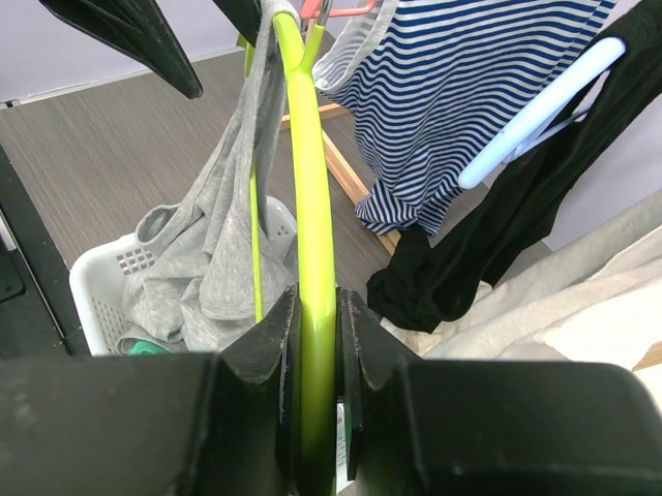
Any grey fabric in view? Write 1 for yes and 0 for no. Answer: 1
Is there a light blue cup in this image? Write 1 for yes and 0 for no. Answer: 0
